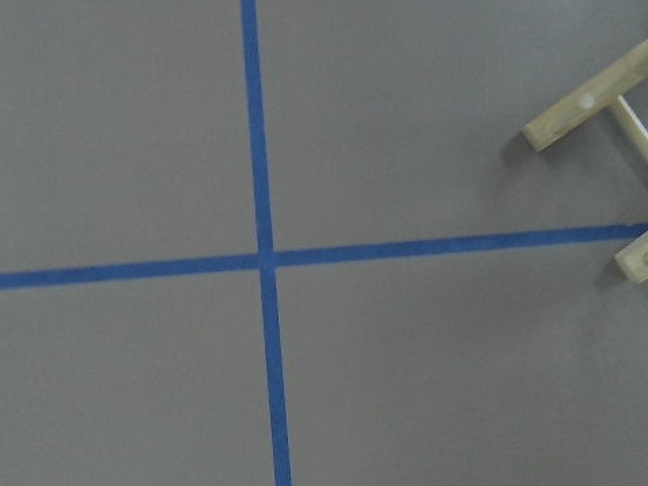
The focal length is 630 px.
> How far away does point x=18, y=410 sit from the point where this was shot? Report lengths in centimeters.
Looks like 37 centimeters.
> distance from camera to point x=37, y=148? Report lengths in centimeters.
The camera is 39 centimeters from point x=37, y=148.
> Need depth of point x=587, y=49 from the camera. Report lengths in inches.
It's roughly 17 inches from the lens.
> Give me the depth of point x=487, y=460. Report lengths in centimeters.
39 centimeters from the camera.
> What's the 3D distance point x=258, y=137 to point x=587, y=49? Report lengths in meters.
Estimated: 0.23 meters.
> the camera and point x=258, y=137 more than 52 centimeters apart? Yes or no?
No.
